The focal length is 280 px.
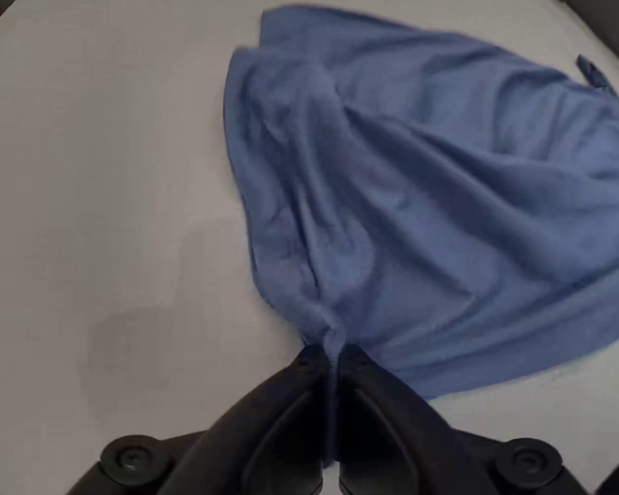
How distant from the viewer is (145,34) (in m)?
0.172

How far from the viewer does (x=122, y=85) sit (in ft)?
0.518

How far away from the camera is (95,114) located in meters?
0.152

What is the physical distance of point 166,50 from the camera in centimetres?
16.8

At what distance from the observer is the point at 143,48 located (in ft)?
0.548

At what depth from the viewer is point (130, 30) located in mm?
174

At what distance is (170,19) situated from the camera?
17.8 cm

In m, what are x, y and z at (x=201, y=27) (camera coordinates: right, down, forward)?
(-0.096, -0.182, 0.175)

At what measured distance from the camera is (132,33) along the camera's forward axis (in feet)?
0.567

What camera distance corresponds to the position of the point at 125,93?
157 mm
